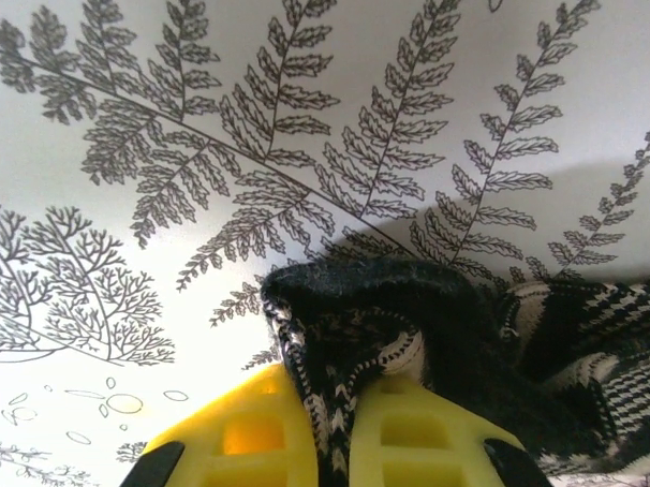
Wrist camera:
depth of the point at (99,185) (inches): 2.8
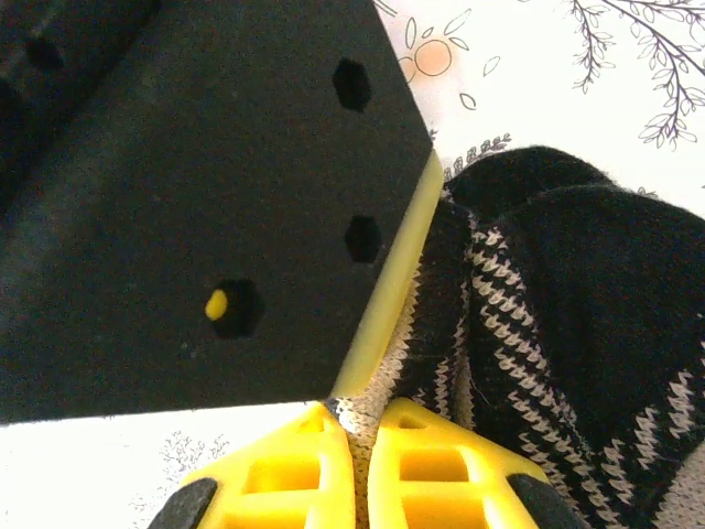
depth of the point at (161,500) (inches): 5.4
